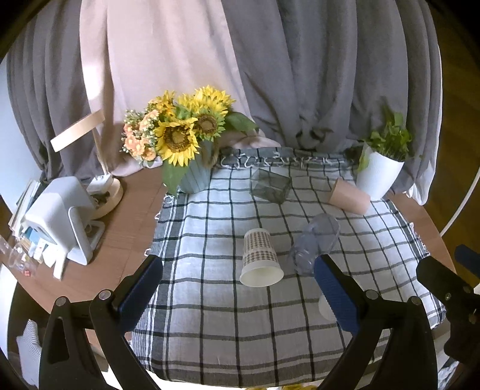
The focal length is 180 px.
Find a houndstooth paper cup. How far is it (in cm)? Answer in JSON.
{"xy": [260, 257], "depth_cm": 28.2}
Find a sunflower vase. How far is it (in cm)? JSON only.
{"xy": [191, 174], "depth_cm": 45.0}
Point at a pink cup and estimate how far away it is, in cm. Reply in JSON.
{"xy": [349, 196], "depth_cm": 39.8}
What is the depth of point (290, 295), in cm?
29.2
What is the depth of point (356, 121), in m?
0.497
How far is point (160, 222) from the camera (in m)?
0.428
